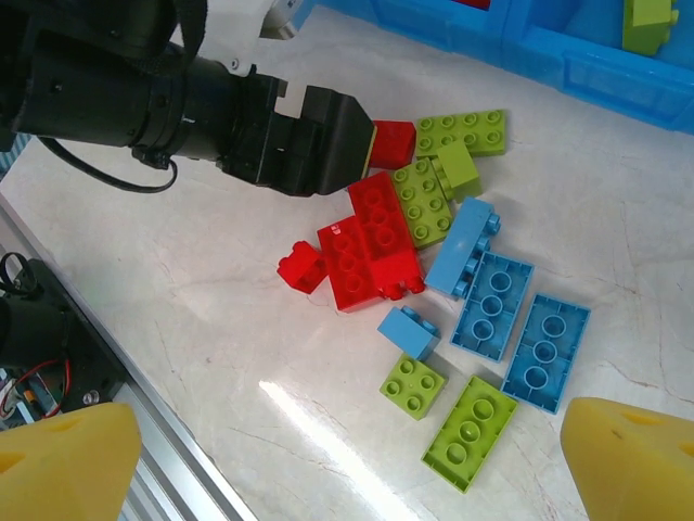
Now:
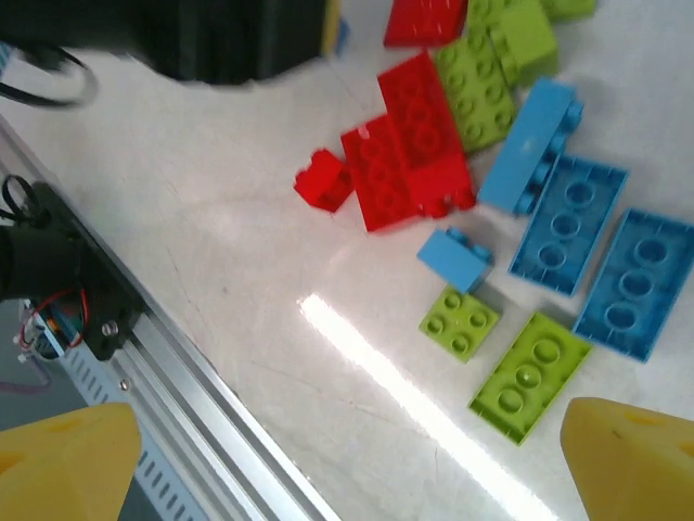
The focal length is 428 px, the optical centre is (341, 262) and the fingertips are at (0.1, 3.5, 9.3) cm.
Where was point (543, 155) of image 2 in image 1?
[472, 252]
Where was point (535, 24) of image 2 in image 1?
[464, 157]
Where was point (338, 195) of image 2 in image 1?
[314, 279]
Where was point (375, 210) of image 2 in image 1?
[344, 291]
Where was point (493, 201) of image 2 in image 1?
[437, 286]
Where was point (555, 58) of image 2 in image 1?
[478, 182]
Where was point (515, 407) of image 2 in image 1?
[460, 459]
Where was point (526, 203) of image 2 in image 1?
[461, 288]
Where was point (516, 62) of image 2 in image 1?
[450, 183]
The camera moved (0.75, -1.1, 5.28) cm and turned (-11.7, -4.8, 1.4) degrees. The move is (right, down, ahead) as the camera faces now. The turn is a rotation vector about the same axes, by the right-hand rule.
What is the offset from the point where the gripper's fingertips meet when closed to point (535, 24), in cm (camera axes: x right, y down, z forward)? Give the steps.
Match in image 1: (464, 157)
Lens distortion: small, but the point shifts too little to triangulate reliably
Estimated depth ≈ 20.5 cm
Right of the camera = (x - centre x) · depth / focal length = (535 - 341) · 20.5 / 428 = 9.3 cm
Down from the camera = (y - centre y) · depth / focal length = (24 - 262) · 20.5 / 428 = -11.4 cm
Offset = (right, down, depth) - fingertips = (9.3, -11.4, 20.5) - (0.1, 3.5, 9.3) = (9.2, -14.9, 11.2) cm
Between the fingers? no
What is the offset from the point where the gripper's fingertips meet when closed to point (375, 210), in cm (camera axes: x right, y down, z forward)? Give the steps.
Match in image 1: (344, 291)
Lens distortion: small
With the camera's turn undone = (344, 291) rotated by (11.7, 4.8, -1.4) degrees = (380, 203)
Shift in y = 203 - 210 = -7 px, too small to triangulate
Estimated depth ≈ 24.7 cm
Right of the camera = (x - centre x) · depth / focal length = (375 - 341) · 24.7 / 428 = 2.0 cm
Down from the camera = (y - centre y) · depth / focal length = (210 - 262) · 24.7 / 428 = -3.0 cm
Offset = (right, down, depth) - fingertips = (2.0, -3.0, 24.7) - (0.1, 3.5, 9.3) = (1.9, -6.5, 15.4) cm
Between the fingers? no
